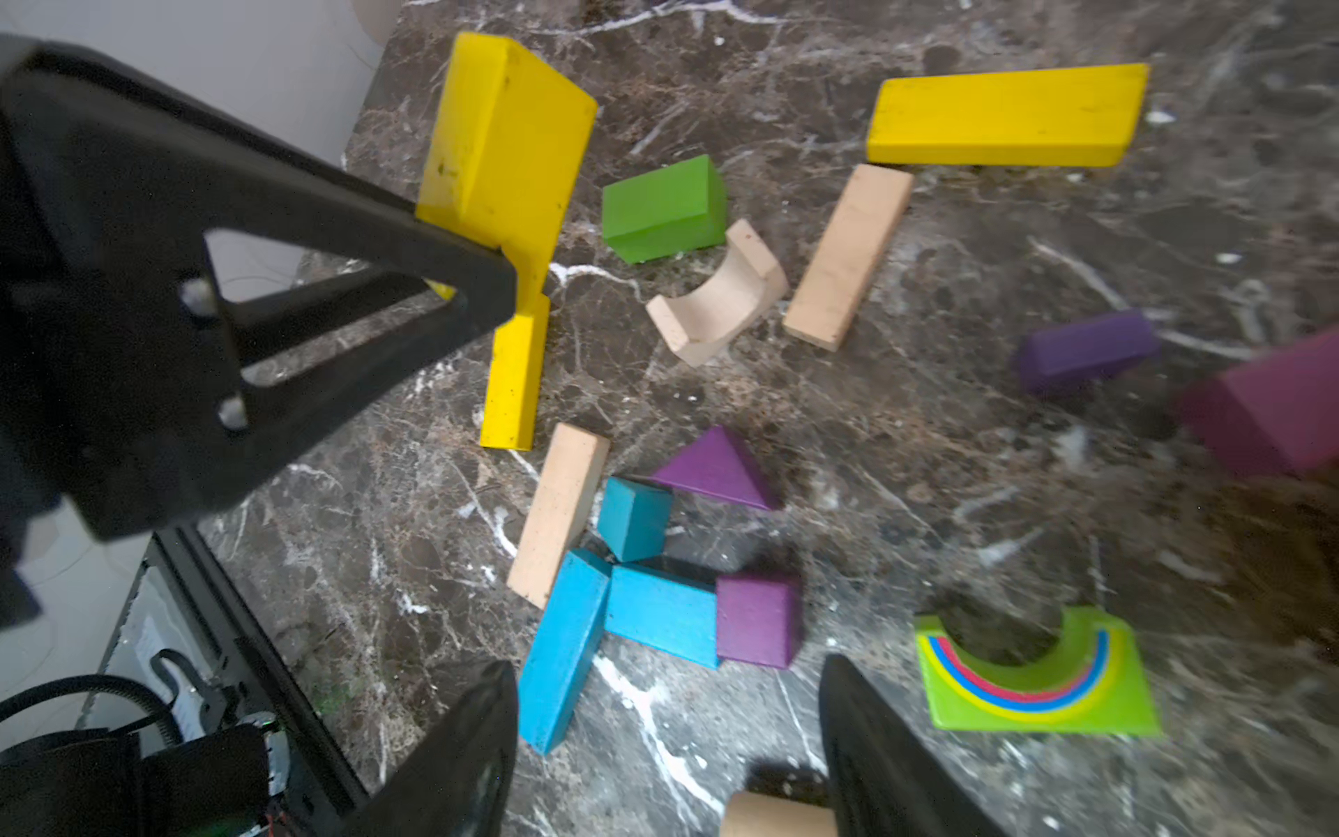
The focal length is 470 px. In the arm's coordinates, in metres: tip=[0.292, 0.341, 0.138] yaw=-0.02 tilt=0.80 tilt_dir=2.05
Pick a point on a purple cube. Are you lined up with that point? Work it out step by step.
Purple cube: at (758, 619)
Spot straight below the gripper: (781, 610)
Error right in the image: about -0.009 m
Error up in the image: about -0.003 m
Image right, in the arm's axes = (cos(yaw), sin(yaw)) = (cos(-0.02), sin(-0.02)) = (1.000, -0.020)
Image up, in the arm's axes = (-sin(yaw), cos(yaw)) = (0.020, 1.000)
Move = error right * image right + error up * image up = -0.009 * (1.000, -0.020) + (-0.003) * (0.020, 1.000) = (-0.009, -0.003) m
Target = tip + move = (0.292, 0.341) + (-0.009, -0.003) = (0.283, 0.338) m
Length of the move = sqrt((-0.009)^2 + (-0.003)^2) = 0.009 m
Lined up (within 0.02 m)? 0.009 < 0.02, so yes
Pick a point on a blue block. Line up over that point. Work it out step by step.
Blue block: at (664, 612)
Spot straight below the gripper: (781, 610)
Error right in the image: about -0.057 m
Error up in the image: about -0.006 m
Image right, in the arm's axes = (cos(yaw), sin(yaw)) = (cos(-0.02), sin(-0.02)) = (1.000, -0.020)
Image up, in the arm's axes = (-sin(yaw), cos(yaw)) = (0.020, 1.000)
Move = error right * image right + error up * image up = -0.057 * (1.000, -0.020) + (-0.006) * (0.020, 1.000) = (-0.057, -0.005) m
Target = tip + move = (0.292, 0.341) + (-0.057, -0.005) = (0.235, 0.336) m
Length of the move = sqrt((-0.057)^2 + (-0.005)^2) = 0.057 m
Lined up before moving (within 0.02 m)? 0.057 >= 0.02, so no
